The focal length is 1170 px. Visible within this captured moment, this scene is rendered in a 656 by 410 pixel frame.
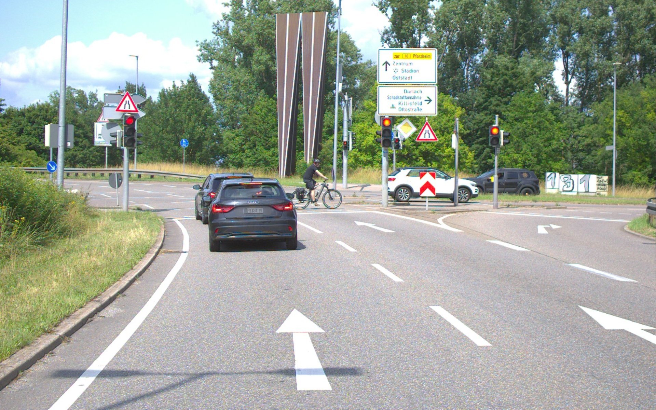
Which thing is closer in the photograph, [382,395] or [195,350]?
[382,395]

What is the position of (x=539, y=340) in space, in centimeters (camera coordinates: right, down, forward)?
(195, 126, 1069)

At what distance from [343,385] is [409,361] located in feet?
3.88

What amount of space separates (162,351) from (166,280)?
21.7 feet

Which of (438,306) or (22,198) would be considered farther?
(22,198)

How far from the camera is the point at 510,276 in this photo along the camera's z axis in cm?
1709

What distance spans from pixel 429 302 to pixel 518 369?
4.62 meters

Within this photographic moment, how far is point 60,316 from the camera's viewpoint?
11.2 m

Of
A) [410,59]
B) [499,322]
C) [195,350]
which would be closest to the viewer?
[195,350]

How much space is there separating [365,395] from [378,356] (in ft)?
5.59

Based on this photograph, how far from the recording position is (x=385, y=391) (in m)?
8.31

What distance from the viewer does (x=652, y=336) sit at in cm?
1103

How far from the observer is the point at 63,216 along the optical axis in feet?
70.7

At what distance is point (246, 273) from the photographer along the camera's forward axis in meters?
17.8

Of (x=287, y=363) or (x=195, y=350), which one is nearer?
(x=287, y=363)

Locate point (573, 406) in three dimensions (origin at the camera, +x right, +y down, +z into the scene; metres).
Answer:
(1.63, 1.34, 7.70)

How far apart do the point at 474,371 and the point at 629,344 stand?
2.02 meters

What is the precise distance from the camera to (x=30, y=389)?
322 inches

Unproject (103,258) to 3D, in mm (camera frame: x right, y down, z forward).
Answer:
(-3443, 886, 18115)

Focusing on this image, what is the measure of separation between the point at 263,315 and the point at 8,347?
3856mm

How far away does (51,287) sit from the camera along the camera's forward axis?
13865 mm

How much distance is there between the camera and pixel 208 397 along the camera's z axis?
8063mm

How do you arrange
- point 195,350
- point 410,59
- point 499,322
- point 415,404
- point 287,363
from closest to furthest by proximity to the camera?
point 415,404, point 287,363, point 195,350, point 499,322, point 410,59
